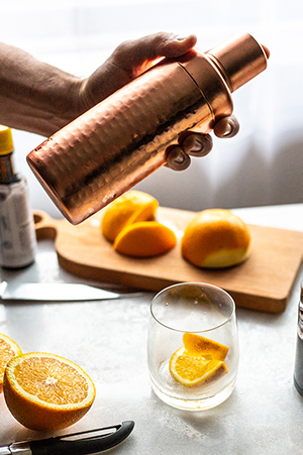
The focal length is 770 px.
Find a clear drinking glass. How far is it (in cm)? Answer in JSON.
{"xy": [205, 335], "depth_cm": 70.1}
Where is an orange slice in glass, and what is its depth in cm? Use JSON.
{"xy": [194, 367], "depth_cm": 66.6}
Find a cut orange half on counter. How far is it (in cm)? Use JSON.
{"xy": [46, 390], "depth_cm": 62.9}
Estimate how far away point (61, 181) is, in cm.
58.5
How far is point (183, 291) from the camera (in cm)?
70.5
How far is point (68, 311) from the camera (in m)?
0.815
